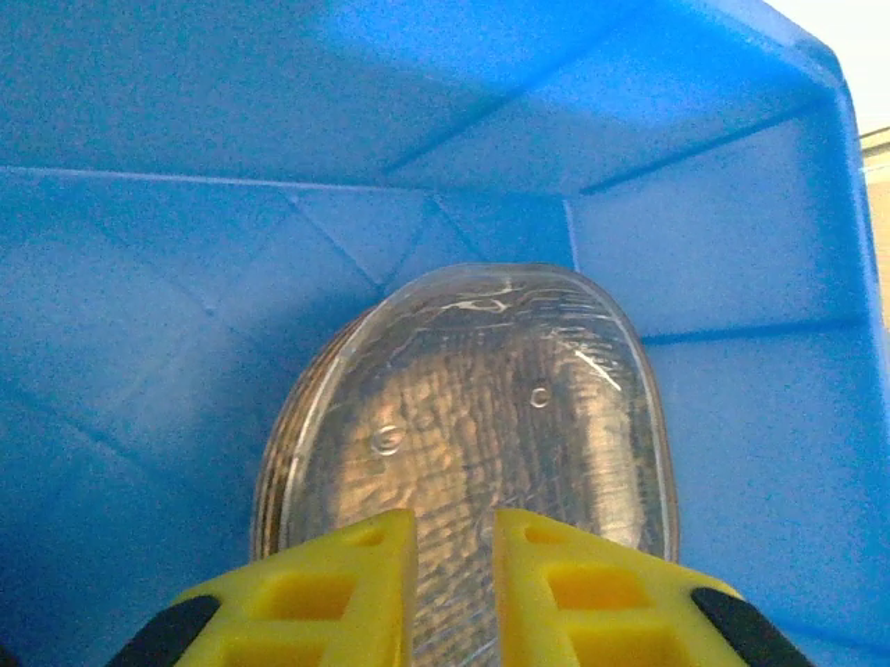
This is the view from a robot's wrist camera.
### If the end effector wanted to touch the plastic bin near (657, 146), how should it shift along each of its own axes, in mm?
60 mm right / 52 mm up / 100 mm forward

